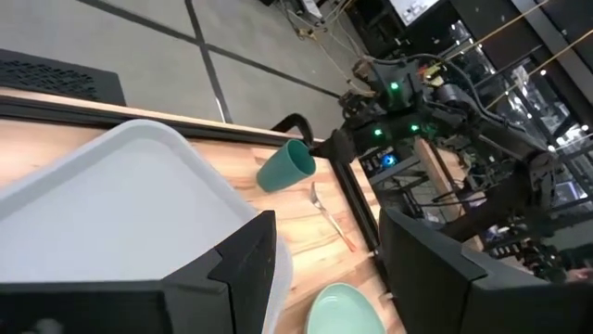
What's the forward offset of the dark green cup from the fingertips along the tool axis? -> 41.7 cm
The dark green cup, left or right of the fingertips, and how much? -> Left: 2.9 cm
